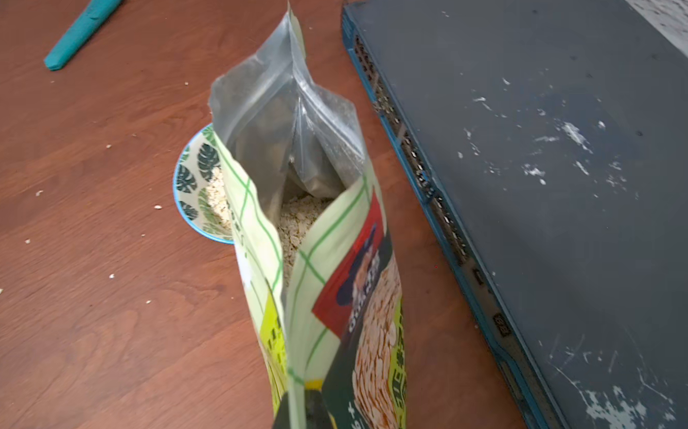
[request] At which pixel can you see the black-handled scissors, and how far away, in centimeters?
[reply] black-handled scissors not found
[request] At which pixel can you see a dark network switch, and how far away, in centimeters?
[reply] (576,180), 31.6 cm
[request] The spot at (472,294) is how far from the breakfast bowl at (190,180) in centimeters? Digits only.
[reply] 25.9
